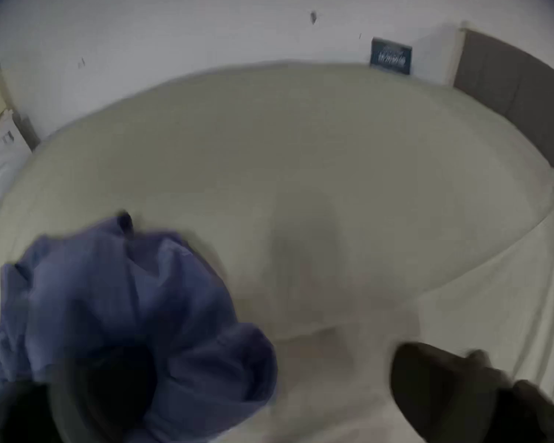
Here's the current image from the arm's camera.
Measure the straight-line distance from the spot at pixel 263,164 to the spot at pixel 371,190.
1) 171 mm 2) 91 mm
-> 2
How far is the spot at pixel 263,164 from where the picture was taken?
1) 274 mm 2) 427 mm 3) 176 mm 4) 666 mm
-> 3
By what amount is the spot at pixel 269,189 deeper than the spot at pixel 332,314?
1) 18 mm 2) 93 mm 3) 54 mm 4) 31 mm
-> 3
Could you figure out which of the spot at pixel 363,268 and the spot at pixel 431,87 is farther away?
1) the spot at pixel 431,87 2) the spot at pixel 363,268
-> 1
Can you tell how far the spot at pixel 371,190 is from the camera?
1) 154 mm 2) 292 mm
-> 1
